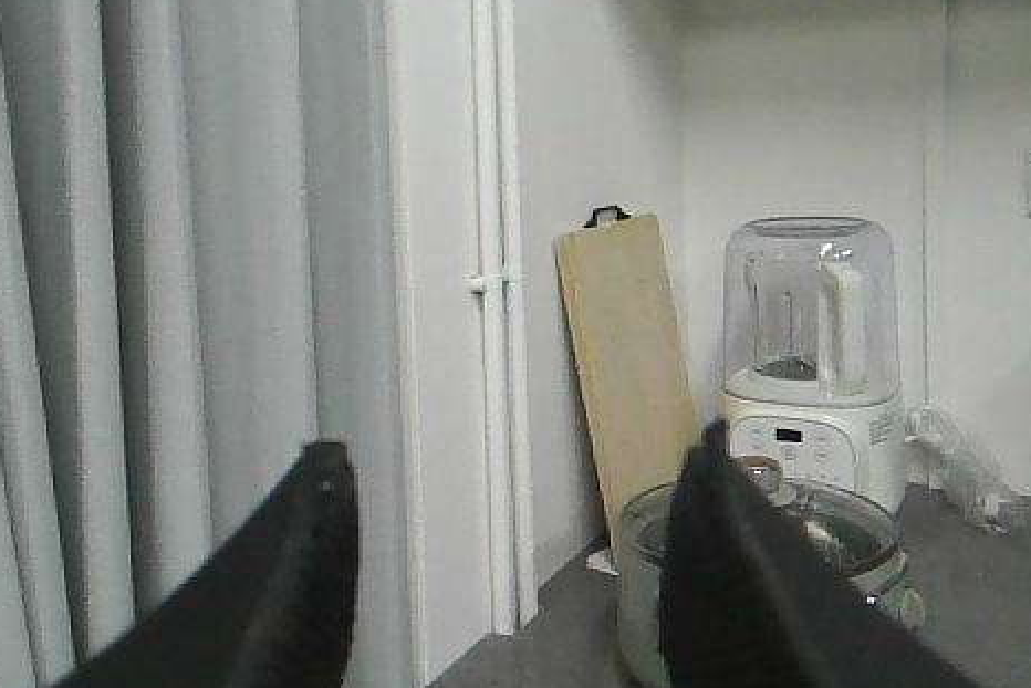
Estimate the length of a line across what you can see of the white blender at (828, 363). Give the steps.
True size ≈ 20.2 cm
Opposite edges: (724, 363), (897, 363)
Apparent size = 897 − 724 = 173 px
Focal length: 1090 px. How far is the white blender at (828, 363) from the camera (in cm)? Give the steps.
Distance from the camera = focal length × true size ÷ apparent size = 1090 × 20.2 ÷ 173 = 127.3 cm
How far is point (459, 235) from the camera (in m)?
1.026
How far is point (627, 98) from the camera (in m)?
1.367
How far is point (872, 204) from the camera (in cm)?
143.4
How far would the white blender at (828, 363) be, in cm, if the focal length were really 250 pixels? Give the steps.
Distance from the camera = focal length × true size ÷ apparent size = 250 × 20.2 ÷ 173 = 29.2 cm
